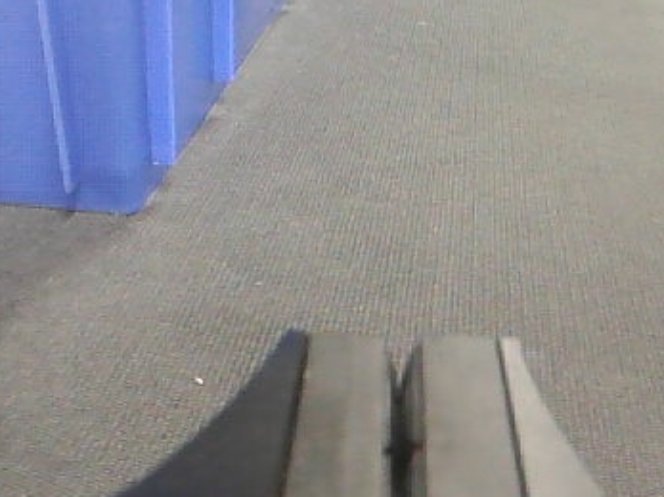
### camera to point (257,432) distance pls
8.9 centimeters

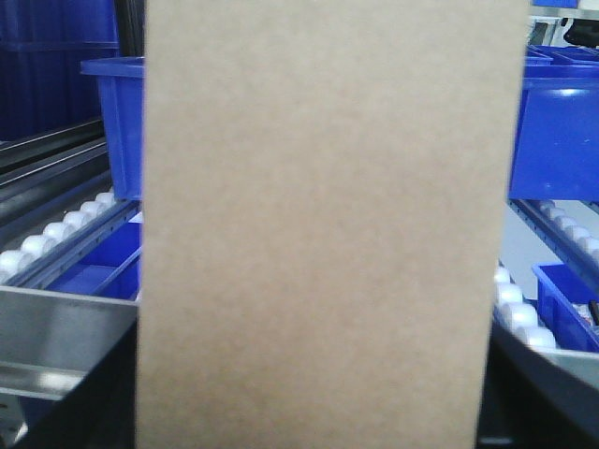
### camera to point (224,301) distance pls
7.5 centimeters

